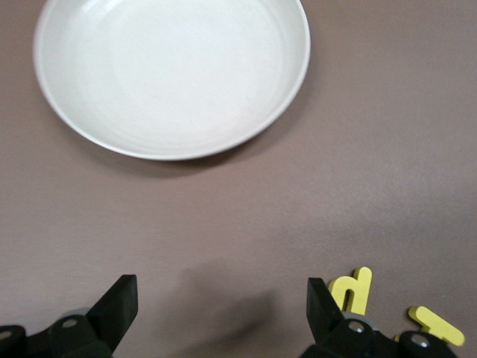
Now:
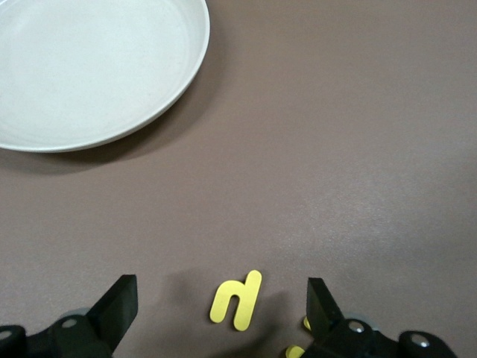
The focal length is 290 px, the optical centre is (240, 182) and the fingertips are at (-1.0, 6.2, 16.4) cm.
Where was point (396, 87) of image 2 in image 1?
out of view
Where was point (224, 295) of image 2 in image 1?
[339, 289]
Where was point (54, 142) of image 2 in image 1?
[166, 147]
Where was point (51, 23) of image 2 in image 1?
[143, 27]
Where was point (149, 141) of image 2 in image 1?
[252, 144]
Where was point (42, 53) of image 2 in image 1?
[140, 57]
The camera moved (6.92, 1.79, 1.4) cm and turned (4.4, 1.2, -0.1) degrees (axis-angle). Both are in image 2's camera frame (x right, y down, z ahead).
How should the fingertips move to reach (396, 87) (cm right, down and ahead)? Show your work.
Match in image 1: out of view, so can't triangulate
Depth by eye ≈ 23.2 cm
Right of the camera ≈ 12.6 cm
Down from the camera ≈ -7.7 cm
From the fingertips = (right, down, depth) - fingertips = (12.6, -7.7, 23.2) - (-1.0, 6.2, 16.4) = (13.6, -13.9, 6.8) cm
Between the fingers? no
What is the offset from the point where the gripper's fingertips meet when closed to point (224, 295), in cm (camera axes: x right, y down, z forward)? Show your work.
Match in image 1: (339, 289)
Lens distortion: small
Without the rotation = (339, 289) rotated by (-4.4, -1.2, 0.1) degrees = (335, 314)
Disparity in x = 335 - 224 = 111 px
Pixels from centre = 335 - 240 = 95 px
Depth = (focal length × move right - pixels from centre × move ahead) / disparity = (290 × 6.92 - 95 × 1.4) / 111 = (2006.8 - 133) / 111 = 1873.8 / 111 = 16.9 cm
Right of the camera = (x - centre x) × depth / focal length = (224 - 240) × 16.9 / 290 = -0.9 cm
Down from the camera = (y - centre y) × depth / focal length = (295 - 182) × 16.9 / 290 = 6.6 cm
From the fingertips = (right, down, depth) - fingertips = (-0.9, 6.6, 16.9) - (-1.0, 6.2, 16.4) = (0.1, 0.4, 0.5) cm
Between the fingers? yes
